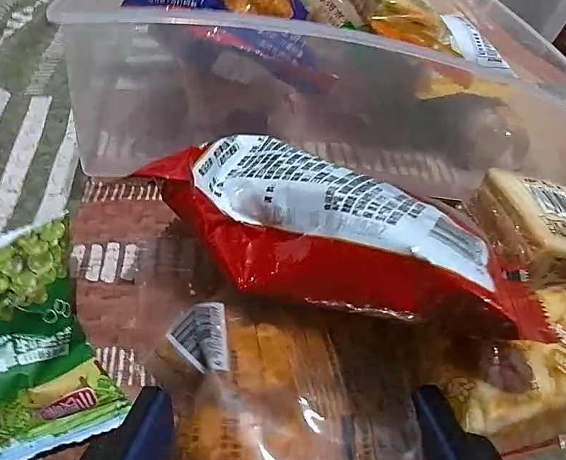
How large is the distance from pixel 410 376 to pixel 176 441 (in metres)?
0.061

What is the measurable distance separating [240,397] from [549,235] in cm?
13.6

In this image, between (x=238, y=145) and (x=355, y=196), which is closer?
(x=355, y=196)

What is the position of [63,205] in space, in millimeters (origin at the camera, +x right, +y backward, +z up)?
(-86, -160, 12)

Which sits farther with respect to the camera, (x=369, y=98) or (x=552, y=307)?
(x=369, y=98)

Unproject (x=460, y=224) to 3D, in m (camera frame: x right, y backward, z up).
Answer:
(0.046, -0.110, 0.002)

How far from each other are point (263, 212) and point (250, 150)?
0.024 meters

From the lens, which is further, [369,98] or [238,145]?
[369,98]

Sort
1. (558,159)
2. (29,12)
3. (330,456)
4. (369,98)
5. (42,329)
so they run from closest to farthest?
(330,456) → (42,329) → (369,98) → (558,159) → (29,12)

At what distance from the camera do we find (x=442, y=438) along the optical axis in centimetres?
8.4

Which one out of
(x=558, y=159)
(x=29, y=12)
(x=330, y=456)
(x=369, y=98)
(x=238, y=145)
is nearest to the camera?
(x=330, y=456)

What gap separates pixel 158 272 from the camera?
143 mm

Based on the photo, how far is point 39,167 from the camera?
17.2 cm

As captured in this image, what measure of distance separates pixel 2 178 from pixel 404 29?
178mm

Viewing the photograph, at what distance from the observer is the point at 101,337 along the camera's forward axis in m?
0.125

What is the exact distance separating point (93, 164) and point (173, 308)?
0.071m

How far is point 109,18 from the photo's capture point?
116 mm

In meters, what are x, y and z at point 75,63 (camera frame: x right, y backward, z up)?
(-0.067, -0.127, 0.056)

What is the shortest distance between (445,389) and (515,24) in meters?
0.256

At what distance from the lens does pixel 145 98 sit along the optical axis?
144 millimetres

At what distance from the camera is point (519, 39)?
0.243m

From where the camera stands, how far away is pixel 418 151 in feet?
0.595

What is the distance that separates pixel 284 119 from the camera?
160 mm
